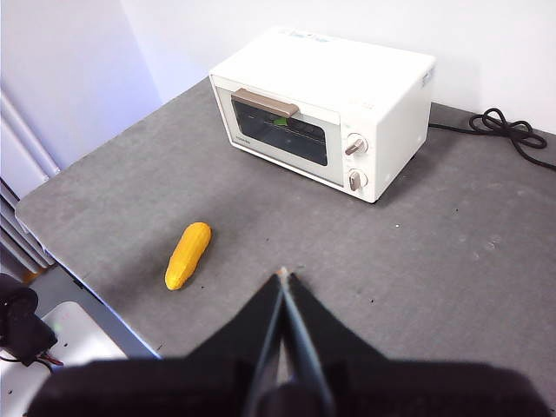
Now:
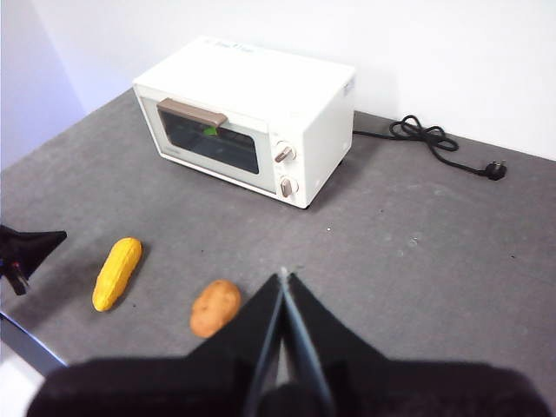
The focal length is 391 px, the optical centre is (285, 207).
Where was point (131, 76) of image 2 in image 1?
[206, 66]
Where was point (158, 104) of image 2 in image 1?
[232, 94]
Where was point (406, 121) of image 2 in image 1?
[488, 114]
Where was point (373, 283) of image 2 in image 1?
[444, 286]
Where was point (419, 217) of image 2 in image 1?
[498, 219]
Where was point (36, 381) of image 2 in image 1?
[111, 350]
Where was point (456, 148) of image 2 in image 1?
[544, 145]
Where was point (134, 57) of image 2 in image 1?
[209, 48]
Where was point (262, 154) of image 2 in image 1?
[332, 146]
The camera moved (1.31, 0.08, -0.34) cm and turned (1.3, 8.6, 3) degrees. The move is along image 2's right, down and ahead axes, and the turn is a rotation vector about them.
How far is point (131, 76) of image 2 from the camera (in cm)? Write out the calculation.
Same point in image 1: (206, 66)
Lens distortion: small
Corrected for the turn = (206, 66) rotated by (-1.3, -8.6, -3) degrees = (136, 76)
Disparity in x = 136 − 131 = 5 px, too small to triangulate
Depth by eye ≈ 132.7 cm
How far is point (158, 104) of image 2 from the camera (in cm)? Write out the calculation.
Same point in image 1: (232, 94)
Lens distortion: small
Corrected for the turn = (232, 94) rotated by (-1.3, -8.6, -3) degrees = (165, 105)
Disparity in x = 165 − 158 = 7 px, too small to triangulate
Depth by eye ≈ 70.2 cm
